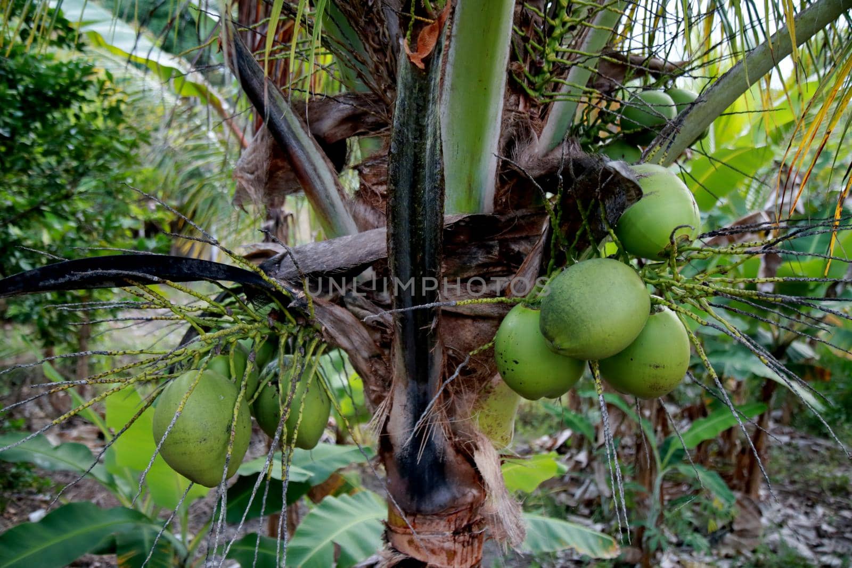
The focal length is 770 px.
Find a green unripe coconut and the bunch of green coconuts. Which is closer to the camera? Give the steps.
Green unripe coconut: pixel (202, 427), depth ≈ 129.9 cm
Bunch of green coconuts: pixel (604, 312), depth ≈ 114.6 cm
Depths: 114.6 < 129.9
Answer: bunch of green coconuts
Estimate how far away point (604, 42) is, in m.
1.61
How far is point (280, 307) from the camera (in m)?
1.50
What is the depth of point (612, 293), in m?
1.16
